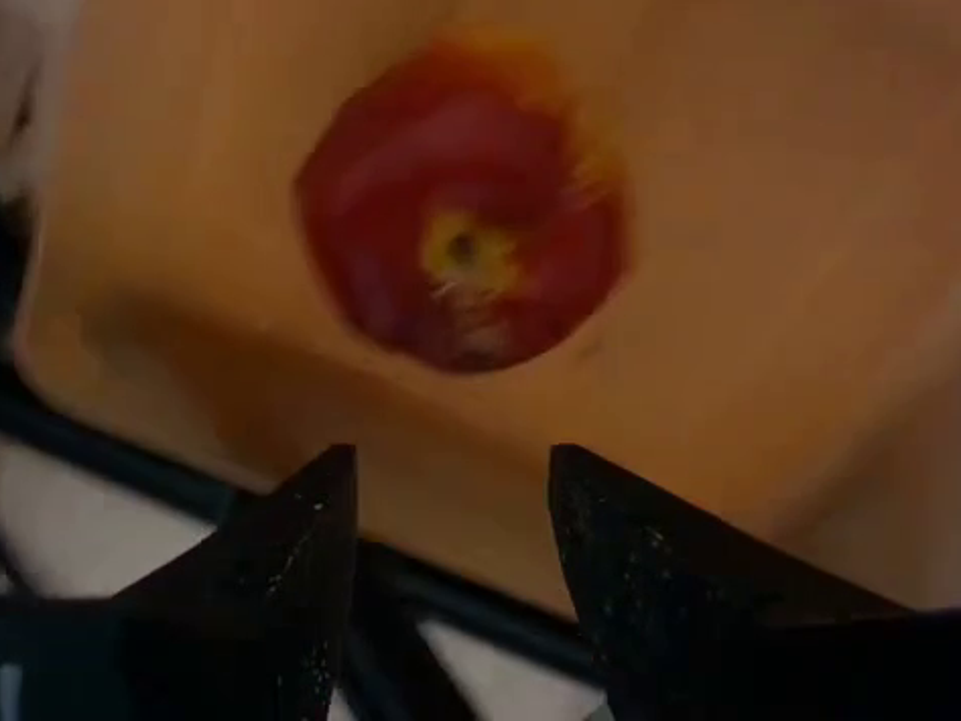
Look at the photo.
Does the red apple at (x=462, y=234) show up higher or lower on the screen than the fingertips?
The red apple at (x=462, y=234) is higher in the image.

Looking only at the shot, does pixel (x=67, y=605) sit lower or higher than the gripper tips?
Pixel (x=67, y=605) is lower in the shot.

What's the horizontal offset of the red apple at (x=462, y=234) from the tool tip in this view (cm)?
The side offset from the fingertips to the red apple at (x=462, y=234) works out to 0.2 centimetres right.

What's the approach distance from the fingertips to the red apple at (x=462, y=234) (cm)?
Projected onto the approach axis, the distance from the fingertips to the red apple at (x=462, y=234) comes to 3.4 centimetres.

